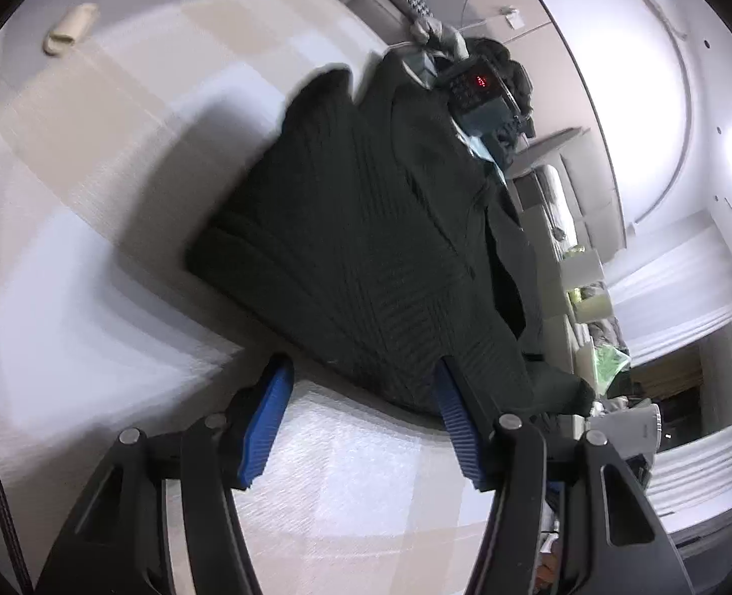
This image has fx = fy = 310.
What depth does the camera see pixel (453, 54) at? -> It's roughly 124.8 centimetres from the lens.
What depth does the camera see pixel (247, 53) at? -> It's roughly 13.9 centimetres from the lens.
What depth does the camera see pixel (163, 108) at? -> It's roughly 9.4 centimetres from the lens.
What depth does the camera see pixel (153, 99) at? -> It's roughly 8.9 centimetres from the lens.
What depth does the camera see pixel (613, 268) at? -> It's roughly 319.8 centimetres from the lens.
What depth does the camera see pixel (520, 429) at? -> It's roughly 7.1 centimetres from the lens.
